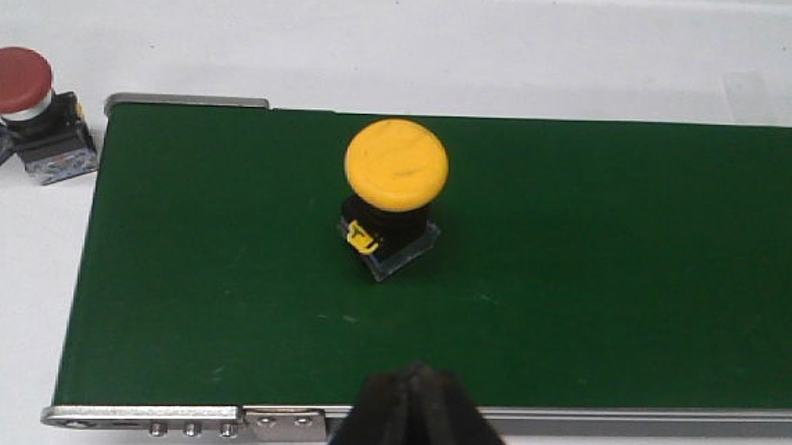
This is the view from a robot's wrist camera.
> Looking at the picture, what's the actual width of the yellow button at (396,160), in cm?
3.9
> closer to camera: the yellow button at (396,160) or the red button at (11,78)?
yellow button
